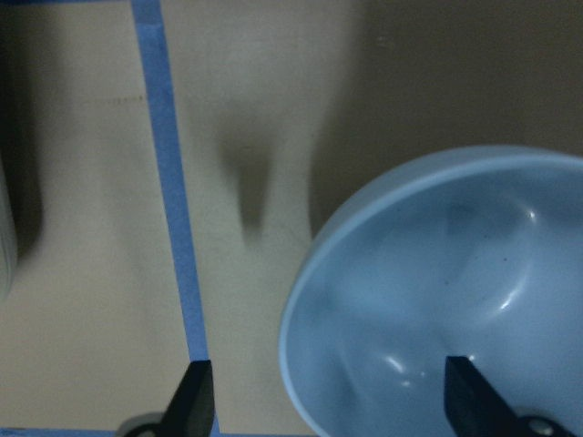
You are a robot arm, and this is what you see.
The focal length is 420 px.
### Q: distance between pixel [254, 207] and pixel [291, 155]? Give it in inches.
~1.1 inches

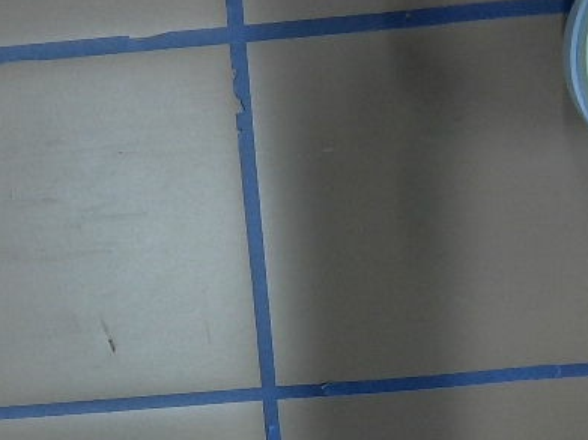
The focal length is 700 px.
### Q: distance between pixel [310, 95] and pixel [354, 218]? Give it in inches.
~3.3 inches

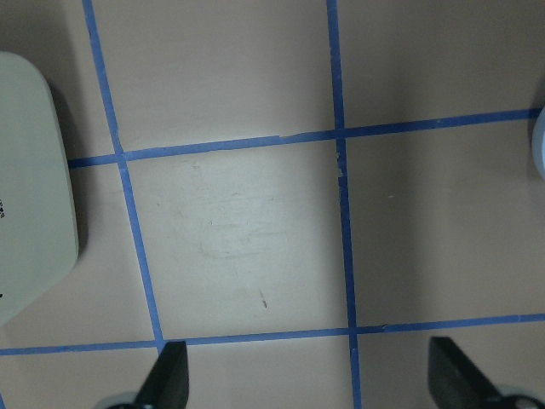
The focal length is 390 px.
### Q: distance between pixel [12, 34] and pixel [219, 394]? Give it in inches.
~19.0 inches

